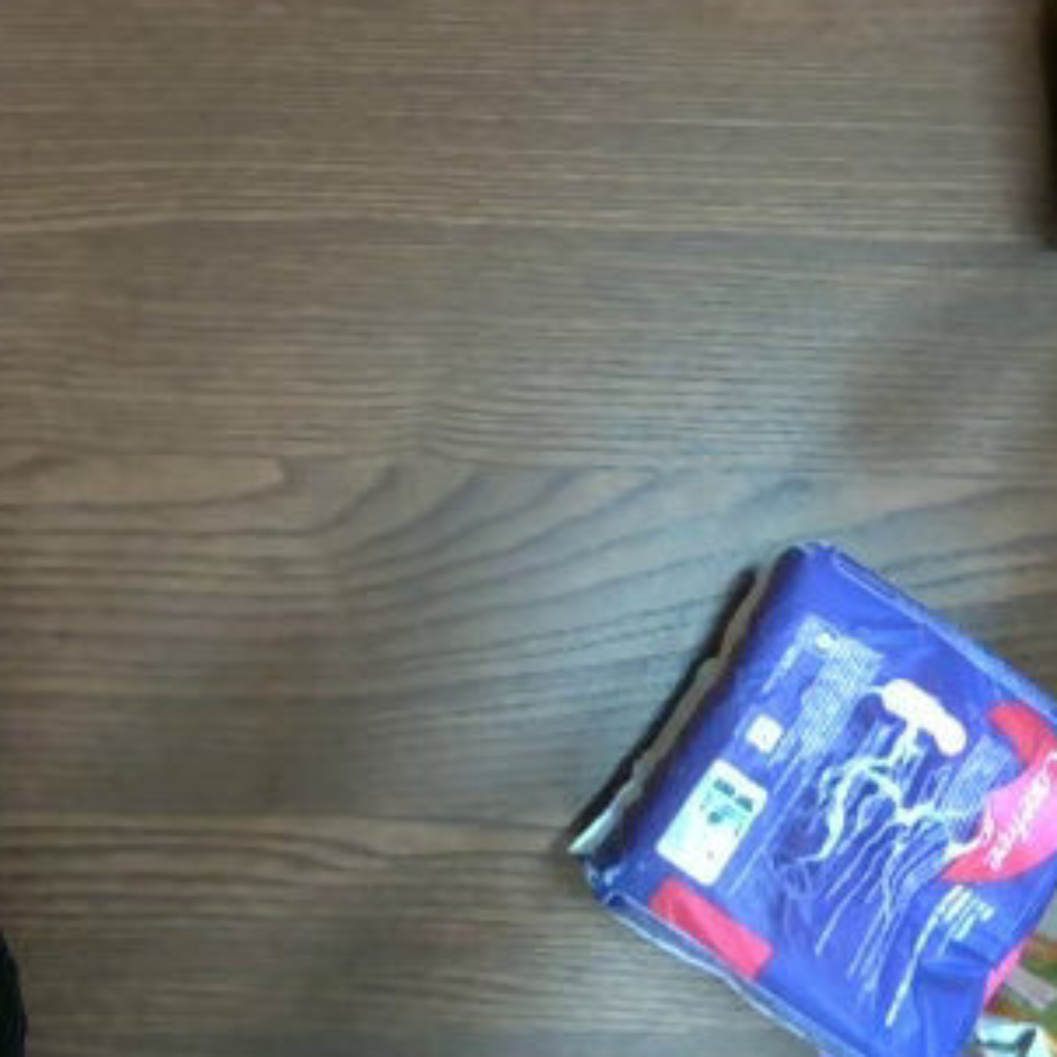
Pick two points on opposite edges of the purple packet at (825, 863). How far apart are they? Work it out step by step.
True size: about 12.7 cm
Edges: (739, 993), (972, 643)
Size in pixels = sqrt((972 - 739)^2 + (993 - 643)^2) = 420 px
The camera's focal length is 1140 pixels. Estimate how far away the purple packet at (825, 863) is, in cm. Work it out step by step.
Distance = focal length * true size / size in pixels = 1140 * 12.7 / 420 = 34.5 cm
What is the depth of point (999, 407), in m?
0.420
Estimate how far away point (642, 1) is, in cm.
43.0
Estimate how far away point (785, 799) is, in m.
0.339
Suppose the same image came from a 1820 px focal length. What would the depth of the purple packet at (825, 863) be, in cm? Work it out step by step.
Distance = focal length * true size / size in pixels = 1820 * 12.7 / 420 = 55.0 cm
